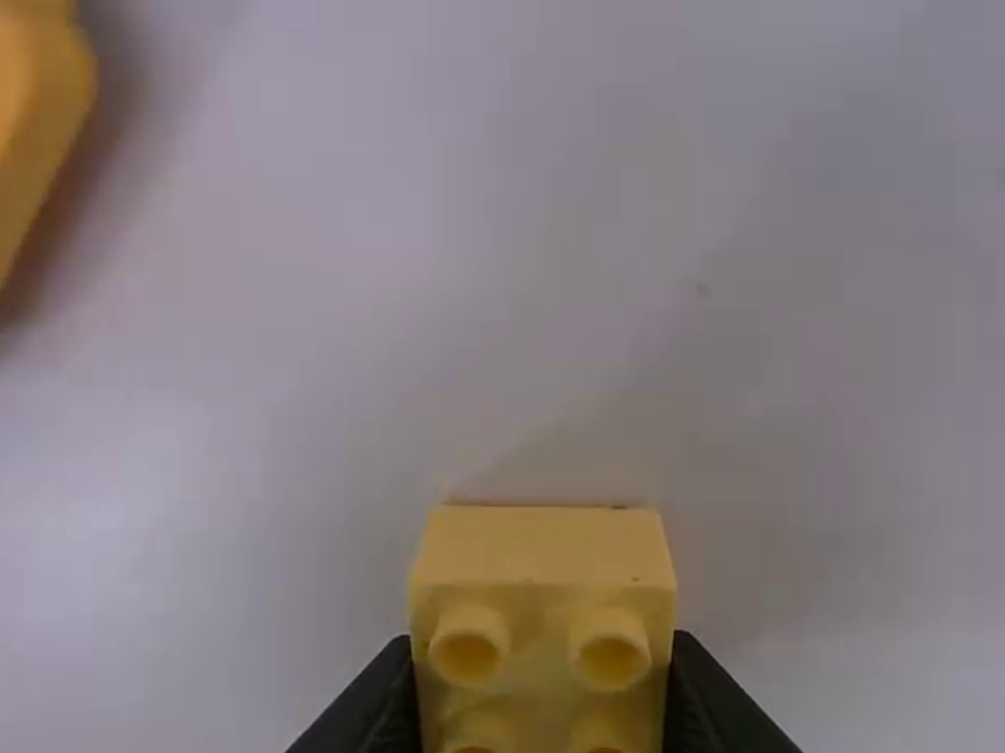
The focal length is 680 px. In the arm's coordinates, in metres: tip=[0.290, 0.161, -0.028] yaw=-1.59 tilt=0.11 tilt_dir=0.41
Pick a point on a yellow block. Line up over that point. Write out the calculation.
Yellow block: pixel (542, 667)
Spot straight below the gripper: (545, 673)
Offset right in the picture ≈ 0.001 m
Offset up in the picture ≈ 0.010 m
Picture right, in the arm's axes = (cos(yaw), sin(yaw)) = (cos(-1.59), sin(-1.59)) = (-0.019, -1.000)
Picture up, in the arm's axes = (-sin(yaw), cos(yaw)) = (1.000, -0.019)
Move = offset right × picture right + offset up × picture up = 0.001 × (-0.019, -1.000) + 0.010 × (1.000, -0.019) = (0.010, -0.001) m
New position = tip + move = (0.290, 0.161) + (0.010, -0.001) = (0.300, 0.160) m
Distance to move = √(0.010² + (-0.001)²) = 0.010 m
Lined up before moving (within 0.02 m)? 0.010 < 0.02, so yes
